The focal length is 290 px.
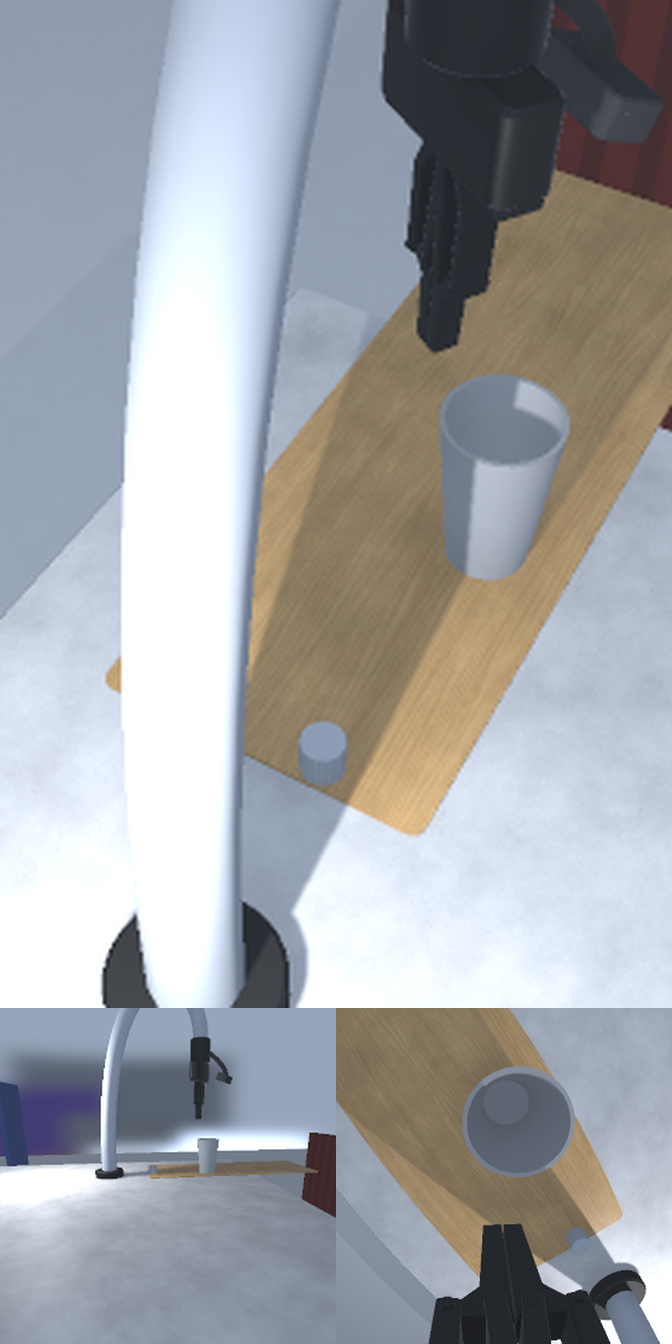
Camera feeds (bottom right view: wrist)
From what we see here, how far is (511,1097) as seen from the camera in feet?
0.905

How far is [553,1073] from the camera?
0.275m

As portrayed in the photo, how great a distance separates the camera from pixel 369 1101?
0.269 metres

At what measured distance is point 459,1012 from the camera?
9.60 inches

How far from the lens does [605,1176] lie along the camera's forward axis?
319 millimetres

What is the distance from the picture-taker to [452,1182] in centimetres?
30.9

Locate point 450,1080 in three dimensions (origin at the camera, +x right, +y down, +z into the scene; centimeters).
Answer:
(-5.2, -9.4, 26.9)

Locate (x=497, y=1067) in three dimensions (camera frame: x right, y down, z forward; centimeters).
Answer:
(-0.6, -10.6, 26.7)

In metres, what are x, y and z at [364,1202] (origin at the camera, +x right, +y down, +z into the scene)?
(-0.166, 0.033, 0.314)

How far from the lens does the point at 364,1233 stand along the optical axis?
1050 mm

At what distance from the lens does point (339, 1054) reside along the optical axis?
24.7cm

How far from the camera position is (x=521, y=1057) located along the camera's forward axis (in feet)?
0.871
